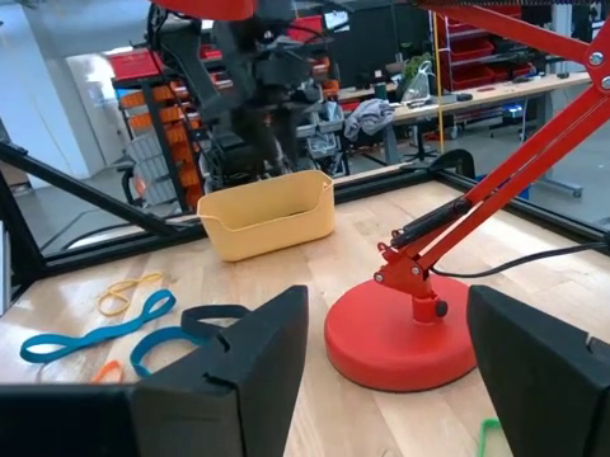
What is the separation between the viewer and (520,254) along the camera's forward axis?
45.6cm

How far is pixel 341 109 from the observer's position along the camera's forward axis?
7.286ft

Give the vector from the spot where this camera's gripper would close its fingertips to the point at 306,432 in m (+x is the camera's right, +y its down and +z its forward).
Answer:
(-0.020, 0.128, 0.189)

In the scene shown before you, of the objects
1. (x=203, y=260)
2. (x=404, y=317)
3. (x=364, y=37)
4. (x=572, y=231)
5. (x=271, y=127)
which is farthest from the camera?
(x=364, y=37)

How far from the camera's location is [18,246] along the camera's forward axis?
27.21 inches

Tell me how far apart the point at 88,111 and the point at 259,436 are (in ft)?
19.106

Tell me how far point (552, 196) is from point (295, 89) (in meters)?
2.644

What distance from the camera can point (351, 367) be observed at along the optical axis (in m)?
0.323

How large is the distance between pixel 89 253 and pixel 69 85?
5.039 meters

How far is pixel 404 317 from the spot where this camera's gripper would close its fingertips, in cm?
26.2

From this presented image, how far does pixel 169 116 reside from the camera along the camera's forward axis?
2.520 m

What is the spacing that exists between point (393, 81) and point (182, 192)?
199.6cm

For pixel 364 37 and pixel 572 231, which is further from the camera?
pixel 364 37

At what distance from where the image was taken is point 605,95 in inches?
7.80

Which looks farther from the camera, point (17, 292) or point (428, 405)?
point (17, 292)

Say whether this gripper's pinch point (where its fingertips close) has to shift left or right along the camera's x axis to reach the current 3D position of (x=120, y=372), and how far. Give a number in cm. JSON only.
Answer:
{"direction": "left", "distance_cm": 20.1}

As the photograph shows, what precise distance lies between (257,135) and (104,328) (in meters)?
0.309

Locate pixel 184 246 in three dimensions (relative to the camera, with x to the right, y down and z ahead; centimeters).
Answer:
(-20.2, 3.2, 72.5)

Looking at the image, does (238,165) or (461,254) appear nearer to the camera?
(461,254)

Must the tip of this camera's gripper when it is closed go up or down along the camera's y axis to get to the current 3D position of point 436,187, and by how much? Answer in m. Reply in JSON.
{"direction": "up", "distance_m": 0.095}

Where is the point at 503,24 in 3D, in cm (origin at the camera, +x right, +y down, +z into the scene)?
(11.1, -11.4, 21.9)

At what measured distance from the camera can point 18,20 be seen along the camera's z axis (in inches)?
178.05

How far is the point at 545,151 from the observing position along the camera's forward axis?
0.220 metres

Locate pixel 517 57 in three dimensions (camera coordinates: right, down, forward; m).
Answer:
(1.989, -1.599, 3.661)

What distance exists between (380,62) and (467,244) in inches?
127.53

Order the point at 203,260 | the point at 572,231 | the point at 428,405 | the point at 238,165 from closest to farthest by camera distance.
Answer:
the point at 428,405, the point at 572,231, the point at 203,260, the point at 238,165

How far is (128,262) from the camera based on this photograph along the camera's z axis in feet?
2.317
